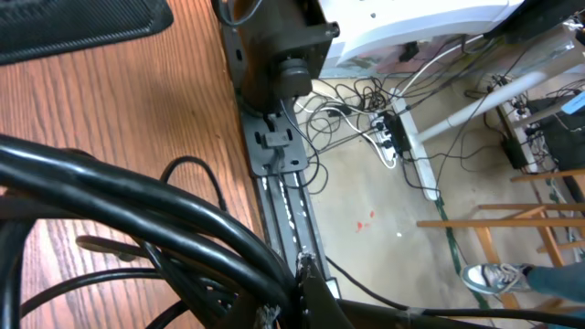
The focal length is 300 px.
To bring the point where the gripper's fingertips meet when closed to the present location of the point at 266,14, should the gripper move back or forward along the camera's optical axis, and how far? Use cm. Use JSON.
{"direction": "forward", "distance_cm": 14.0}

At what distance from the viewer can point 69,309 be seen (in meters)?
0.26

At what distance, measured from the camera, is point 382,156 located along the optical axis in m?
1.53

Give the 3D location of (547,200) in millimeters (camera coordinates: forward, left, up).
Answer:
(2009, -1733, -244)

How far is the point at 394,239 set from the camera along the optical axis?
55.68 inches

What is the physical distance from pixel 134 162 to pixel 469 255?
5.686ft

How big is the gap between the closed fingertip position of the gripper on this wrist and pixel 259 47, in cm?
19.3

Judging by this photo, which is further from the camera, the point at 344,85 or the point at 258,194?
the point at 344,85

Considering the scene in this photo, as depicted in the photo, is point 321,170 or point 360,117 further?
point 360,117

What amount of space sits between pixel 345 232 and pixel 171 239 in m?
1.32

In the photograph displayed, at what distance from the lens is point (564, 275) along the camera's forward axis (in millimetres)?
1203

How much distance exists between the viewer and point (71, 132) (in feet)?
0.98

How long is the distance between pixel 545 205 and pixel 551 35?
38.22 inches

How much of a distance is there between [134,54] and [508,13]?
1.314ft

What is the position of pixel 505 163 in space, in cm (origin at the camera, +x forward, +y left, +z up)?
(195.5, -140.5, 1.2)

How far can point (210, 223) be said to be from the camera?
70mm

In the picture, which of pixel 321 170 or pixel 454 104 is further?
pixel 454 104

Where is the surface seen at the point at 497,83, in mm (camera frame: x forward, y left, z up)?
(2136, -1482, 590)

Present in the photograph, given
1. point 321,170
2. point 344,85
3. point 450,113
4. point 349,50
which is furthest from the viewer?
point 450,113

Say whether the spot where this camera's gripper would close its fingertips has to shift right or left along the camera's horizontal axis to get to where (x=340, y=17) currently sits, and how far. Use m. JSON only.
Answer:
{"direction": "right", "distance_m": 0.040}

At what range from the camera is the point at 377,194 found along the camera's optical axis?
145.4 cm

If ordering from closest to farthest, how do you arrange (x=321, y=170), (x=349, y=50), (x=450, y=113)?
(x=349, y=50), (x=321, y=170), (x=450, y=113)

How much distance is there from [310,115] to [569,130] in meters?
2.08

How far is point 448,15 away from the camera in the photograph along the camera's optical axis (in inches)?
10.52

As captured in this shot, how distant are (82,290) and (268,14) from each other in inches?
11.42

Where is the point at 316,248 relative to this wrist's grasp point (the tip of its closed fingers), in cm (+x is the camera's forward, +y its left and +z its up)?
(24.4, -2.7, -6.1)

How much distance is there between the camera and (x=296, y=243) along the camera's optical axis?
0.33 meters
